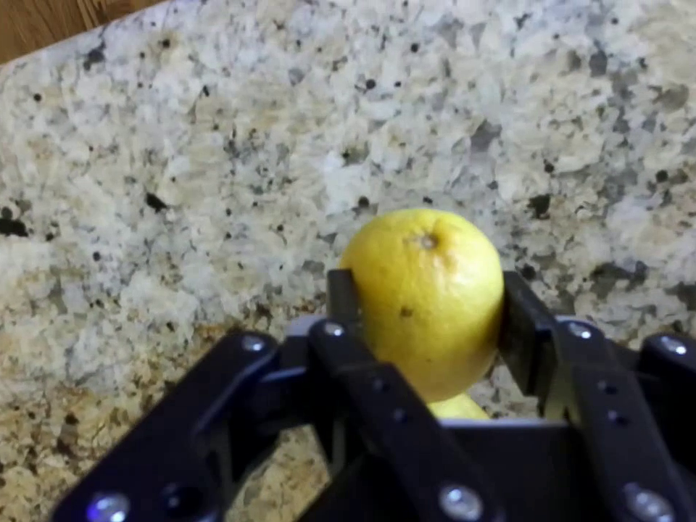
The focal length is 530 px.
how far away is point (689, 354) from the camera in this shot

4.6 inches

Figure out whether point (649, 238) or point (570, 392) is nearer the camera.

Point (570, 392)

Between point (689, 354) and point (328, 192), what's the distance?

5.9 inches

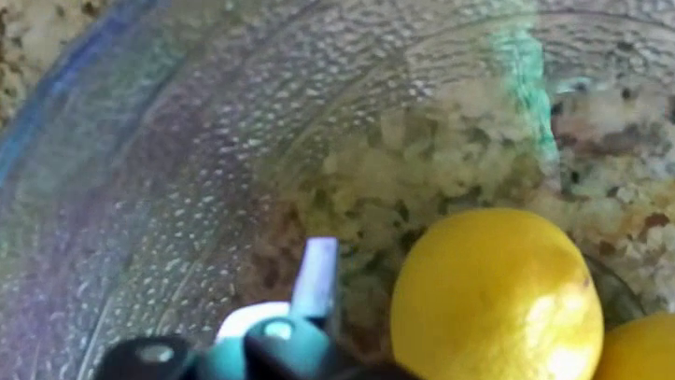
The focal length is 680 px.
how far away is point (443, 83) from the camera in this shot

8.8 inches

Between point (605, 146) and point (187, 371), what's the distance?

6.5 inches

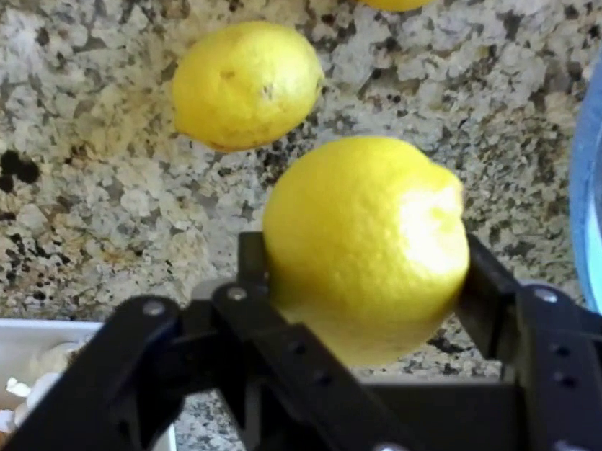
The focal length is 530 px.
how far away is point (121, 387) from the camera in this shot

3.5 inches

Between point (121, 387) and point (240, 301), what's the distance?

1.4 inches

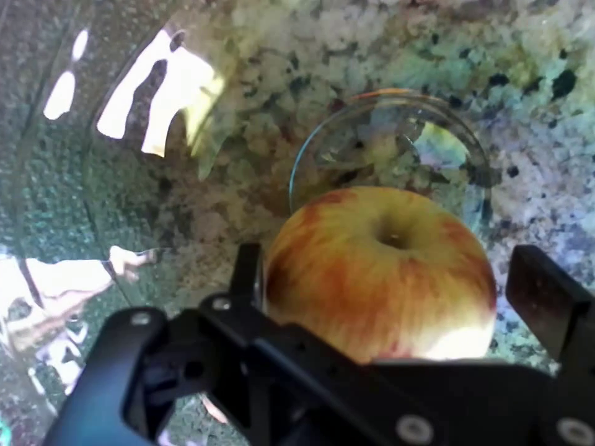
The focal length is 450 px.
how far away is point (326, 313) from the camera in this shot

5.3 inches

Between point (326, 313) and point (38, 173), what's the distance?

6.7 inches

